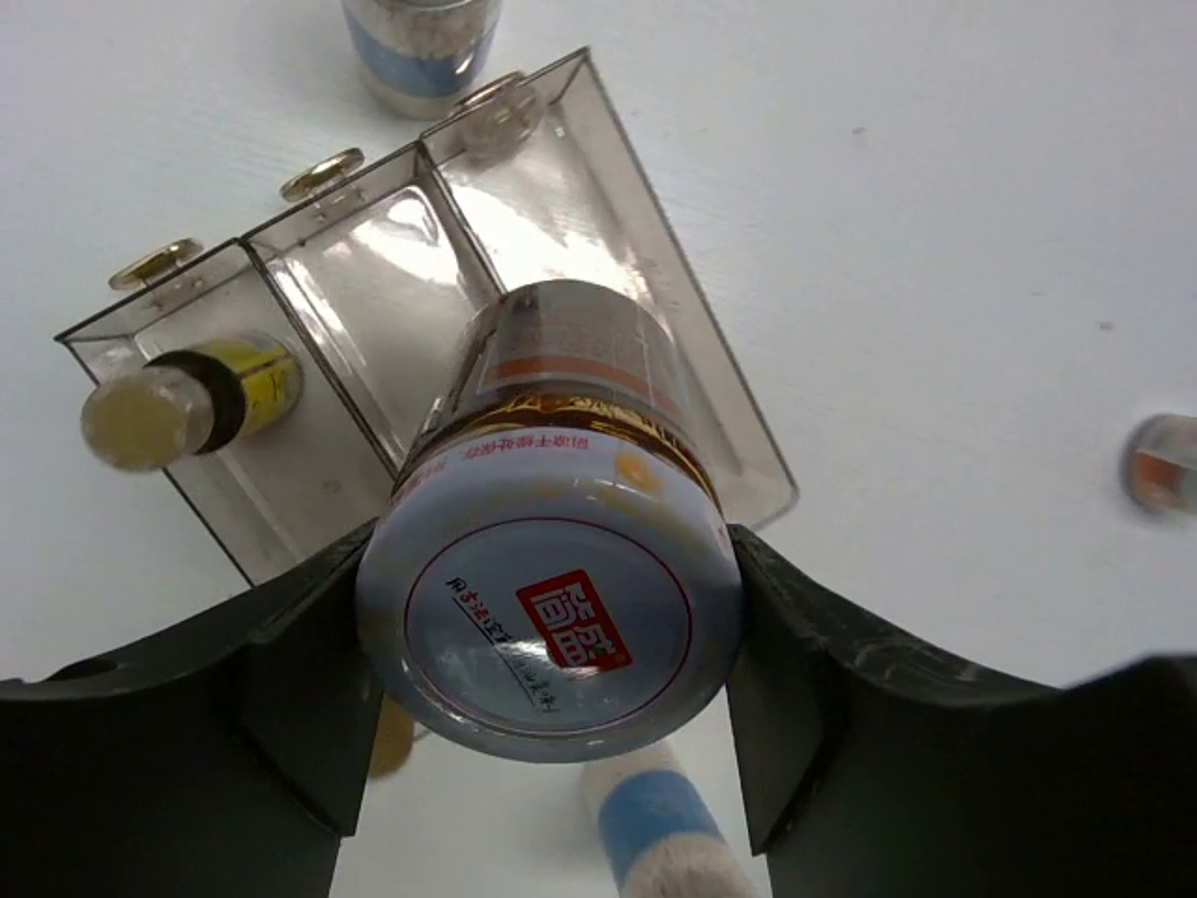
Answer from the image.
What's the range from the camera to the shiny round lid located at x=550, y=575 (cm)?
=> 10.4 cm
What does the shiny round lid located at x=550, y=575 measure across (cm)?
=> 5.7 cm
